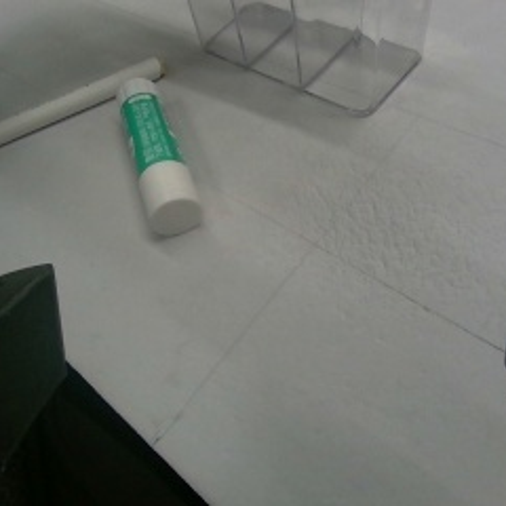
[request] Give your best guess for how wide the glue stick seen at (165, 186) is.
[reply] 0.022m.
